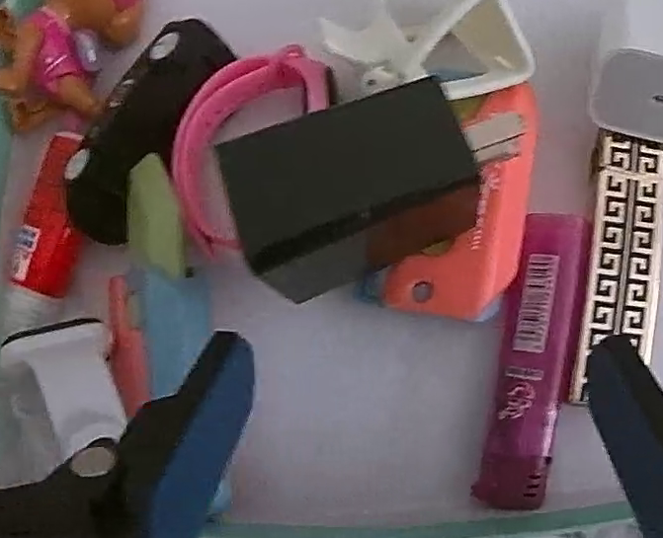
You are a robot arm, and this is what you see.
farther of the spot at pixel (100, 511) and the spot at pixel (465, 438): The spot at pixel (465, 438).
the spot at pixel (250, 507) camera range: 17.2 cm.
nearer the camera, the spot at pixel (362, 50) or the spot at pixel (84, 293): The spot at pixel (362, 50).
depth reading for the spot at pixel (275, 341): 18.0 cm.
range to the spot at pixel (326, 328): 17.8 cm.
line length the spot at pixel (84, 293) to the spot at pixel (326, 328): 8.6 cm.
